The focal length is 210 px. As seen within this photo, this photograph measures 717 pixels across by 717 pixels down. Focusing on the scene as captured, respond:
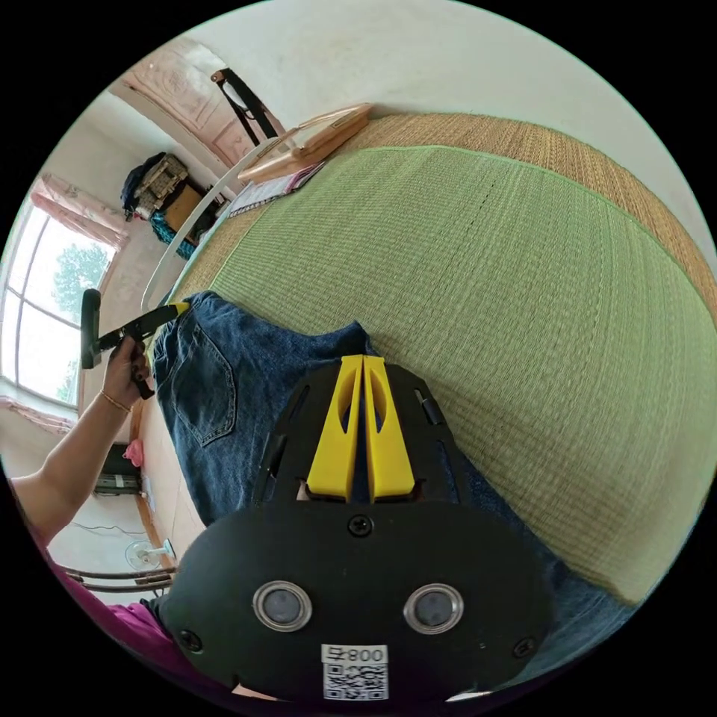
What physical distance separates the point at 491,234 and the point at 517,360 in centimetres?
16.4

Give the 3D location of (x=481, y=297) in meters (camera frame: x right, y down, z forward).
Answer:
(0.128, -0.073, 0.195)

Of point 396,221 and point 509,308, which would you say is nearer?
point 509,308

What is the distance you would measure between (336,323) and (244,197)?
2.333ft

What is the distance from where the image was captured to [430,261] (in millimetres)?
228

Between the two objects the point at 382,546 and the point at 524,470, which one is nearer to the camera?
the point at 382,546

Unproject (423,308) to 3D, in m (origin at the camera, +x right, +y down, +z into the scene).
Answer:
(0.069, -0.064, 0.219)

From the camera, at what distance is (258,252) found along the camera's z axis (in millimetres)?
390

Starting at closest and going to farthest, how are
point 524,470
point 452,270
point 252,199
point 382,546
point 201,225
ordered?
point 382,546, point 524,470, point 452,270, point 252,199, point 201,225

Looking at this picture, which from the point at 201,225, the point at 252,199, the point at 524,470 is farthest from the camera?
the point at 201,225

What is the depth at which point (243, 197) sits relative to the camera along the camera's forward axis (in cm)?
53.4

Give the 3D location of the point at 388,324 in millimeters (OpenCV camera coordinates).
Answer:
(31, -47, 231)

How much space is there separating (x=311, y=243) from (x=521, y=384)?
1.214ft

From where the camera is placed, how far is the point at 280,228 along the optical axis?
1.248 feet

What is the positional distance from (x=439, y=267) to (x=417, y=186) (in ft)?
0.600

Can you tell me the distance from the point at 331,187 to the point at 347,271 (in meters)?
0.273

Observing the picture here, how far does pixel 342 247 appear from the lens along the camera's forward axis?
290 millimetres

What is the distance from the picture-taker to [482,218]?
21.1cm

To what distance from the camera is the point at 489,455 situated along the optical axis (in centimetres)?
16.0

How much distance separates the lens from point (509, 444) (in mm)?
155

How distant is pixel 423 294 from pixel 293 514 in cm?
23.1

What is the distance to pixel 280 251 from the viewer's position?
0.355m

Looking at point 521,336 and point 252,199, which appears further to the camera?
point 252,199
